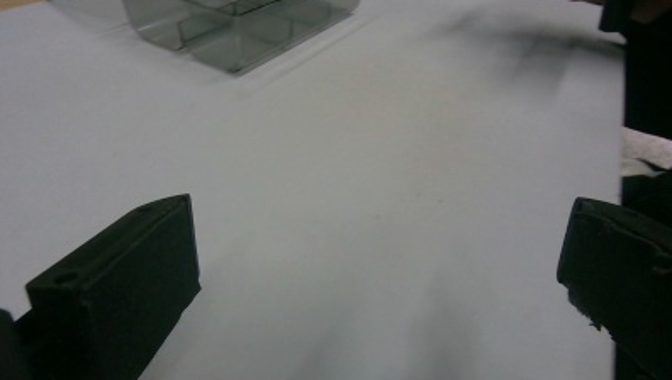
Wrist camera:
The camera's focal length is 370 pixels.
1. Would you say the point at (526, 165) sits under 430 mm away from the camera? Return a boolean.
True
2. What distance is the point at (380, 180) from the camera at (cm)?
21.1 cm.
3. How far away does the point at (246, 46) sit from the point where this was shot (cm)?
27.3 cm.
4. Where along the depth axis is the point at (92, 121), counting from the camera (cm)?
23.3 cm.
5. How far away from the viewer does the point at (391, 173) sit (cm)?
21.5 cm.
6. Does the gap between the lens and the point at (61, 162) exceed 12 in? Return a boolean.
False
